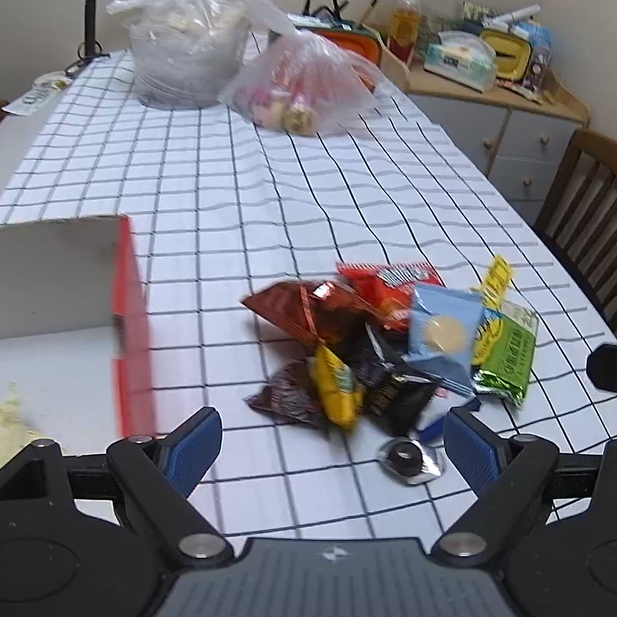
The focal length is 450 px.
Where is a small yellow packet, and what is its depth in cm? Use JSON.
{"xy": [339, 393], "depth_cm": 27.7}
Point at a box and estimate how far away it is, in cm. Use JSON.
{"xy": [39, 307], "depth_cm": 29.7}
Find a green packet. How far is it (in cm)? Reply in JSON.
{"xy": [504, 372], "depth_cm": 34.6}
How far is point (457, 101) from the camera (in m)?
0.880
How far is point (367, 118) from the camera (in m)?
0.716
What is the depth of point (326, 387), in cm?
28.3
